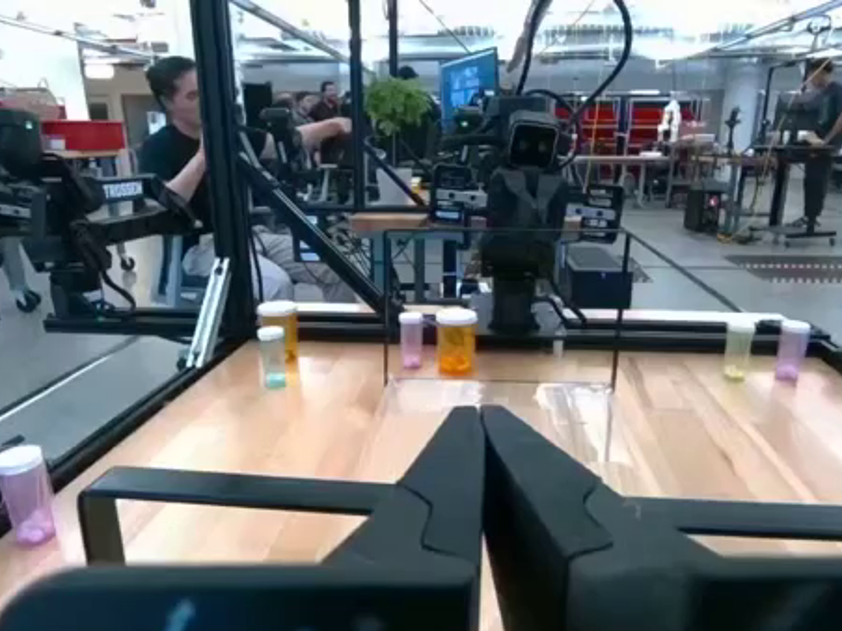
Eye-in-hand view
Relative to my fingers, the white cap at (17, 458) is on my left.
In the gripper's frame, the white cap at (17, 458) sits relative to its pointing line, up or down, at 16 cm down.
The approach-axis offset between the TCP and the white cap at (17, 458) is 24 cm.
